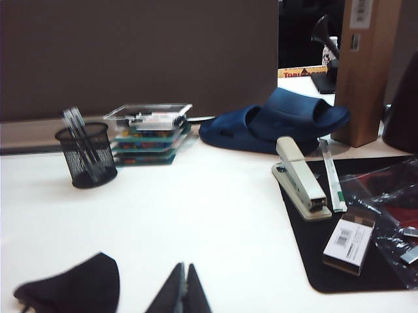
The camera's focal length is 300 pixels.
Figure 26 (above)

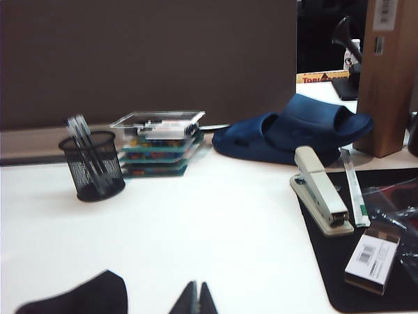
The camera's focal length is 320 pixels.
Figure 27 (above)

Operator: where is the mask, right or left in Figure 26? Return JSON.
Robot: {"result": "left"}
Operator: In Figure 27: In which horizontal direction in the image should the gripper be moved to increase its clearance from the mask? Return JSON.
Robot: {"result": "right"}
